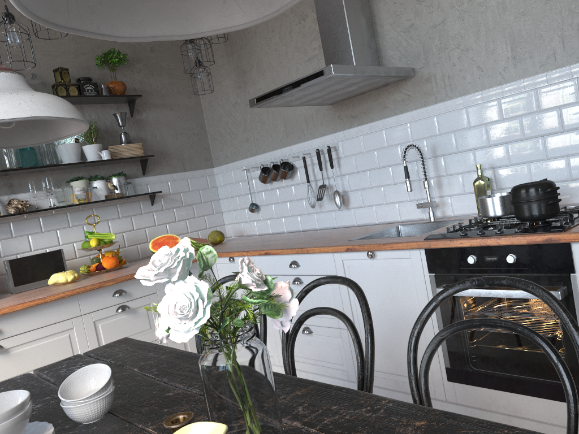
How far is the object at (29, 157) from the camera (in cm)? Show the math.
Edge pixels: (19, 158), (37, 155)
Actual span ≈ 12.9 cm
Apparent span = √((37 − 19)² + (158 − 155)²) = 18 px
Focal length ≈ 500 px
Distance = focal length × actual span / apparent span = 500 × 12.9 / 18 = 358.3 cm
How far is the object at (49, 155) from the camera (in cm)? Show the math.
Edge pixels: (47, 143), (51, 164)
Actual span ≈ 15.3 cm
Apparent span = √((51 − 47)² + (164 − 143)²) = 21 px
Distance = focal length × actual span / apparent span = 500 × 15.3 / 21 = 364.3 cm
